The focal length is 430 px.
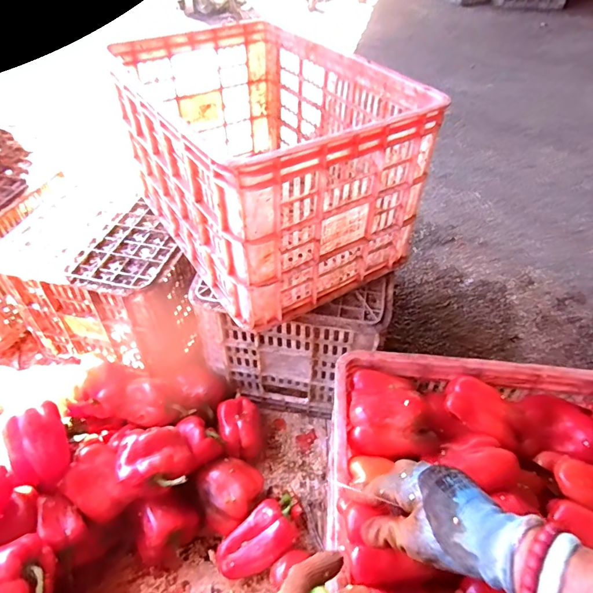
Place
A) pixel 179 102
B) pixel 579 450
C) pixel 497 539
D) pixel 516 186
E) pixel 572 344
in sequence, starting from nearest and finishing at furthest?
1. pixel 497 539
2. pixel 579 450
3. pixel 179 102
4. pixel 572 344
5. pixel 516 186

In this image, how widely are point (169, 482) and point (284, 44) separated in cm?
83.8

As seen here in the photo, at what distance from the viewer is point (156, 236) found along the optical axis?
0.86 metres

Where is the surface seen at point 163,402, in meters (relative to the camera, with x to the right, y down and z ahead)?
(-0.236, 0.188, 0.768)

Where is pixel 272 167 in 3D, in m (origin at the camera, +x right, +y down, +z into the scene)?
(-0.027, -0.144, 0.484)

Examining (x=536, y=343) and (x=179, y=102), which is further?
(x=536, y=343)

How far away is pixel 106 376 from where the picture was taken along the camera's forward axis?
769 mm

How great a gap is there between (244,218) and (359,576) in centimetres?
40.4

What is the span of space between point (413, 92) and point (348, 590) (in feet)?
2.07

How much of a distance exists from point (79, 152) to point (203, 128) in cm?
40.7

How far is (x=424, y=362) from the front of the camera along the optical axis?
64.5 cm

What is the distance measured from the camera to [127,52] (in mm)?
773

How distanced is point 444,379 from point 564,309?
0.68 meters

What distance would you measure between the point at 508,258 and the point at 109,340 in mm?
1110

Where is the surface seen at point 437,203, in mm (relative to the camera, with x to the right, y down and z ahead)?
(490, -323, 1508)

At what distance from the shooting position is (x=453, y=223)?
1425 mm

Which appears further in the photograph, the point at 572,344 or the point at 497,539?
the point at 572,344

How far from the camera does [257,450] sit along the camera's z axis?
817mm

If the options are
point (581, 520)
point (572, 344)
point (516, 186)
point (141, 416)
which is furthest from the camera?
point (516, 186)

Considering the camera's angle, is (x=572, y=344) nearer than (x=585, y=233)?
Yes

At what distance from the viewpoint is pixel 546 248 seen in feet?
4.40

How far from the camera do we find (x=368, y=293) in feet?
2.45

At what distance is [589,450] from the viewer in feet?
1.96
